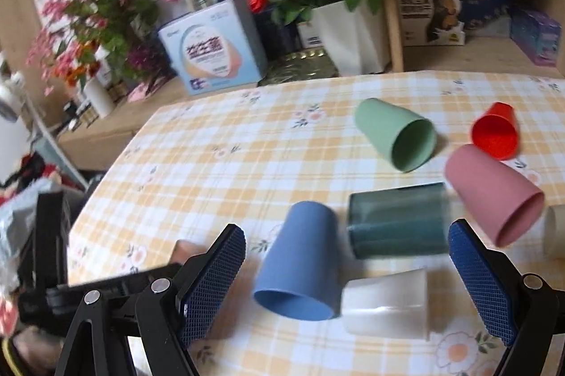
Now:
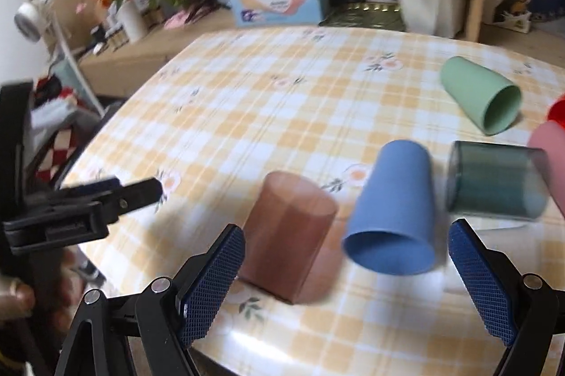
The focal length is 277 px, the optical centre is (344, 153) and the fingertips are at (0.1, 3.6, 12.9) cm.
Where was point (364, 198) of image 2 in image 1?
[268, 261]
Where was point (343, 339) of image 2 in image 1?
out of view
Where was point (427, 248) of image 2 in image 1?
[317, 302]
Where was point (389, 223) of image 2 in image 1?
[282, 283]
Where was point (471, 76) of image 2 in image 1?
[381, 117]
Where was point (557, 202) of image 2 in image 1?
[484, 226]
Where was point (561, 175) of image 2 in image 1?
[478, 202]
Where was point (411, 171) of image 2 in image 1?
[307, 232]
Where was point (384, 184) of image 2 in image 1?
[282, 247]
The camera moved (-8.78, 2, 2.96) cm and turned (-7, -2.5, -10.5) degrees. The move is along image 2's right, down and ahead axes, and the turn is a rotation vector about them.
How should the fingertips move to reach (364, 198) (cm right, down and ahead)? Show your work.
Match in image 1: (268, 261)
Lens distortion: too large to triangulate
Depth by eye ≈ 21.1 cm
Right of the camera = (x − centre x) × depth ÷ focal length = (364 − 344) × 21.1 ÷ 277 = 1.5 cm
Down from the camera = (y − centre y) × depth ÷ focal length = (198 − 153) × 21.1 ÷ 277 = 3.4 cm
From the fingertips = (right, down, depth) − fingertips = (1.5, 3.4, 21.1) − (0.1, 3.6, 12.9) = (1.4, -0.2, 8.2) cm
Between the fingers? no
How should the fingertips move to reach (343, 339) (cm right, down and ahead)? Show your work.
Match in image 1: out of view, so can't triangulate
Depth by eye ≈ 18.3 cm
Right of the camera ≈ -0.1 cm
Down from the camera ≈ 14.8 cm
From the fingertips = (right, down, depth) − fingertips = (-0.1, 14.8, 18.3) − (0.1, 3.6, 12.9) = (-0.2, 11.2, 5.4) cm
Between the fingers? no
